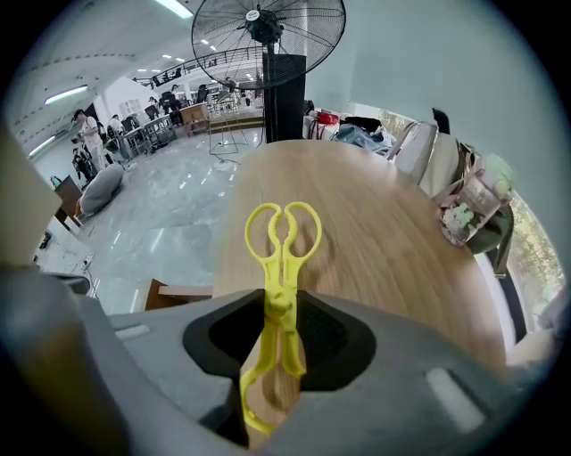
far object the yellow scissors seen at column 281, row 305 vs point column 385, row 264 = Point column 385, row 264.
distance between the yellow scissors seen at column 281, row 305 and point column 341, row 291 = 7.3 cm.
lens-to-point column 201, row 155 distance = 172.7 cm.
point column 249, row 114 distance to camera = 289.3 cm.
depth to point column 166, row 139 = 287.3 cm.
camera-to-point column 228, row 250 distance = 17.0 cm.
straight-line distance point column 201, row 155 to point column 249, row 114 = 220.3 cm.
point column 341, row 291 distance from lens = 13.2 cm.
